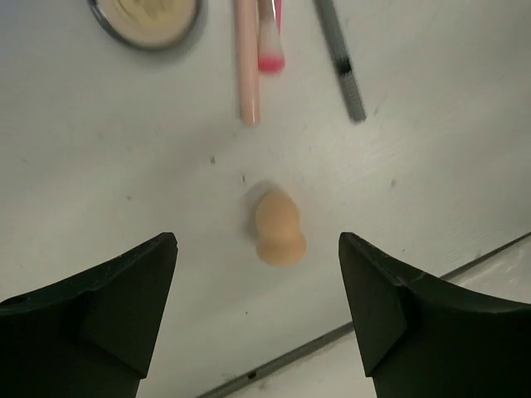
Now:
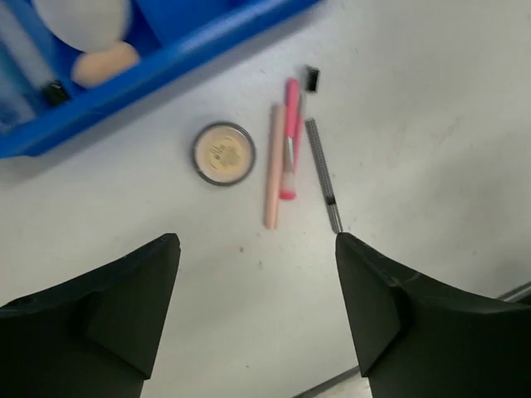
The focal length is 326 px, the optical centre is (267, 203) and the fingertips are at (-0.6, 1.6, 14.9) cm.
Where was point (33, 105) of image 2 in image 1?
out of view
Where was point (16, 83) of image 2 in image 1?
out of view
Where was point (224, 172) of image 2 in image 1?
[151, 26]
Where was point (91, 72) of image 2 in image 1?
out of view
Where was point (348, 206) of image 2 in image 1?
[374, 75]
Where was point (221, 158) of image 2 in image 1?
[143, 0]
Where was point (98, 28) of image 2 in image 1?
out of view
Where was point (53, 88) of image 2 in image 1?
out of view
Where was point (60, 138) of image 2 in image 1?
out of view
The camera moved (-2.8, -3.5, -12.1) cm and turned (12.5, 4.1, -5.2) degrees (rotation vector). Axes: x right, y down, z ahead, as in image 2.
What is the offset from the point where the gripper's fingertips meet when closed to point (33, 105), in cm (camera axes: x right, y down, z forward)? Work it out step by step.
Same point in image 1: out of view, so can't triangulate
Estimated depth ≈ 27.2 cm
Right of the camera ≈ -19.9 cm
Down from the camera ≈ -8.3 cm
Offset = (right, down, depth) − fingertips = (-19.9, -8.3, 27.2) − (-0.6, 1.6, 14.9) = (-19.3, -9.9, 12.3) cm
Is that point where the fingertips would close? no
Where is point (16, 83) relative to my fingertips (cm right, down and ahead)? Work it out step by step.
Same point in image 1: out of view, so can't triangulate
Estimated depth ≈ 26.5 cm
Right of the camera ≈ -20.8 cm
Down from the camera ≈ -9.9 cm
Offset = (right, down, depth) − fingertips = (-20.8, -9.9, 26.5) − (-0.6, 1.6, 14.9) = (-20.2, -11.5, 11.6) cm
Is that point where the fingertips would close? no
